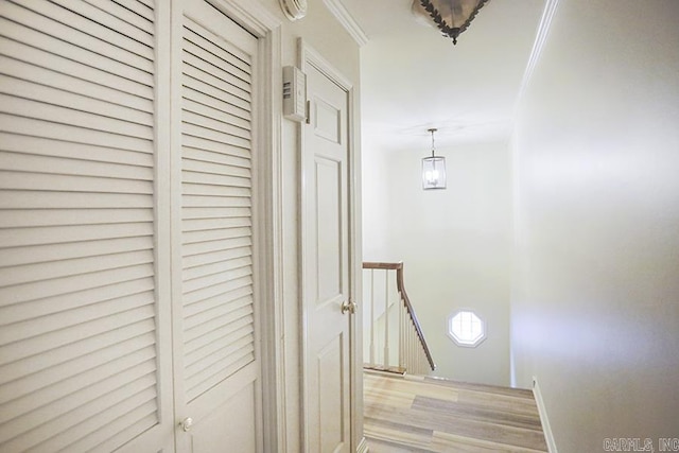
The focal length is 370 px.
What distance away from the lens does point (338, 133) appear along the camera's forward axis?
1.81 metres

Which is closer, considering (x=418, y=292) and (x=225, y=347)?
(x=225, y=347)

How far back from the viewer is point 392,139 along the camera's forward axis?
16.1ft

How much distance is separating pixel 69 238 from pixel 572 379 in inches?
71.7

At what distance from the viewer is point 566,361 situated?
167cm

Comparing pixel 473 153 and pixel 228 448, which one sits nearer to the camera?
pixel 228 448

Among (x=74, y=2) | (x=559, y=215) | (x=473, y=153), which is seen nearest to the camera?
(x=74, y=2)

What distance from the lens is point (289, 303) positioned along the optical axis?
1370 mm

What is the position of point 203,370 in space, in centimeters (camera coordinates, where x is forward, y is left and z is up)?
(102, 37, -40)

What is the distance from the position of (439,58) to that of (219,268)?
199cm

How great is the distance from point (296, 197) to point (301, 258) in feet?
0.76

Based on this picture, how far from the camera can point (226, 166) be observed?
1.13 m

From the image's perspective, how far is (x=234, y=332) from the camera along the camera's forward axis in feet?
3.82

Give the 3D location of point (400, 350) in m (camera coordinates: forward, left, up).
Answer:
(3.46, -0.57, -1.15)

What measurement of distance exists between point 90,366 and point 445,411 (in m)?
2.41

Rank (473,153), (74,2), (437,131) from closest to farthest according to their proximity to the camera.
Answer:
(74,2), (437,131), (473,153)

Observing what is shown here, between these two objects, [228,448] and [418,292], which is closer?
[228,448]

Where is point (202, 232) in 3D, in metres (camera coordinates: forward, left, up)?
(1.04, 0.38, -0.02)

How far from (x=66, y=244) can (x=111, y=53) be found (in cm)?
40

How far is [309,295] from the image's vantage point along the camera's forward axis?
1.50 m

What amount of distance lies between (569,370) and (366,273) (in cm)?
313

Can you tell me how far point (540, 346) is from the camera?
246 cm

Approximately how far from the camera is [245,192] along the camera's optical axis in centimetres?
122
